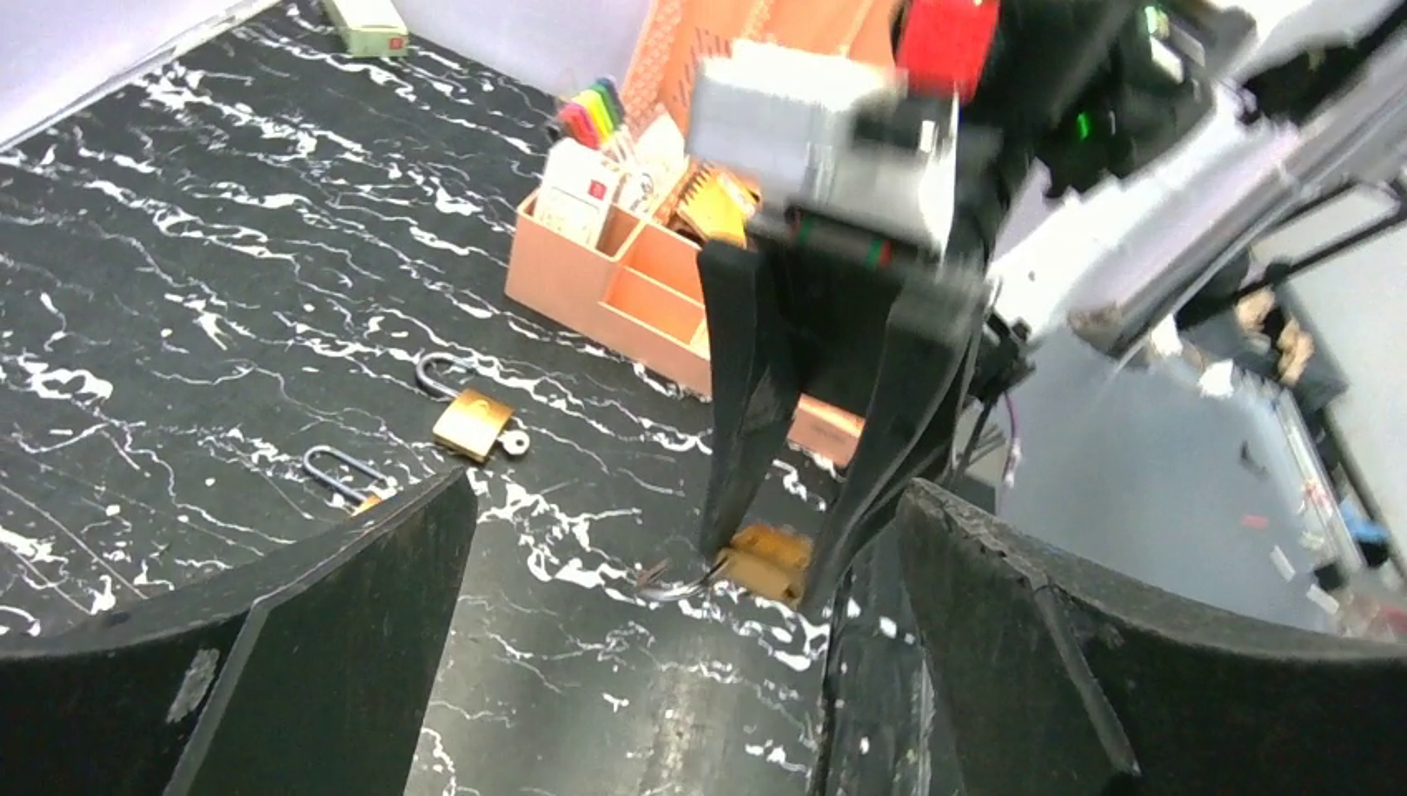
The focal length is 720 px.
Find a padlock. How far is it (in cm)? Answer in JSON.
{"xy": [472, 430], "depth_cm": 49.9}
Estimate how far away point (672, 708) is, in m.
0.444
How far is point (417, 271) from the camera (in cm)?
58.8
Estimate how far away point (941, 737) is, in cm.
48.9
